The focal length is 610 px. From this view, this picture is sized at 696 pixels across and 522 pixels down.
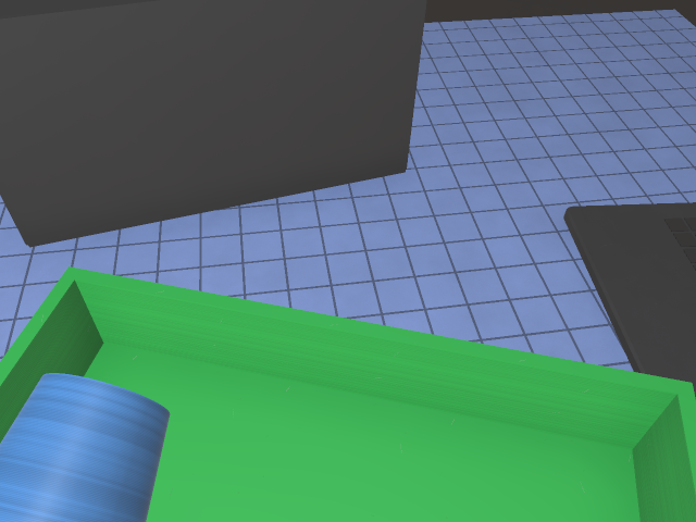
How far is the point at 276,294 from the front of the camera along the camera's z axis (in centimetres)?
49.4

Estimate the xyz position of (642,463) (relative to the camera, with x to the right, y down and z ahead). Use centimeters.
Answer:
(18.6, 12.9, 38.6)

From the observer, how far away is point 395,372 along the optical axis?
0.400 metres

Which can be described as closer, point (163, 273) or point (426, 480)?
point (426, 480)

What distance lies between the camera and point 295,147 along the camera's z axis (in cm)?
54.0

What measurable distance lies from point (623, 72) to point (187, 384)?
25.18 inches

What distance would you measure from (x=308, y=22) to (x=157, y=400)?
0.981ft

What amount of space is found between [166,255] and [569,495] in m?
0.359

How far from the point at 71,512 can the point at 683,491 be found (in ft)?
0.994

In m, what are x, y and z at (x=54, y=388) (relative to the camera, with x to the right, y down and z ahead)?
(-0.129, 0.056, 0.267)

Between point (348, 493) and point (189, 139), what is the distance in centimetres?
30.2

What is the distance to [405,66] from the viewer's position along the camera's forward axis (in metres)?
0.518

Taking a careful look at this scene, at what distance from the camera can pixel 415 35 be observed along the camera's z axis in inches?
19.67

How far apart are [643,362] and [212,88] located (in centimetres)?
38.4

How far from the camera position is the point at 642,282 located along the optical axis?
0.497 metres

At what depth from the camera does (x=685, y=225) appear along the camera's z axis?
0.544 meters

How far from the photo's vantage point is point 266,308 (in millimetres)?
389

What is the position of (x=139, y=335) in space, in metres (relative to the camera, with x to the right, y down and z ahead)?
(-0.149, 0.053, 0.435)

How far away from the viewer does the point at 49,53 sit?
41.6 cm
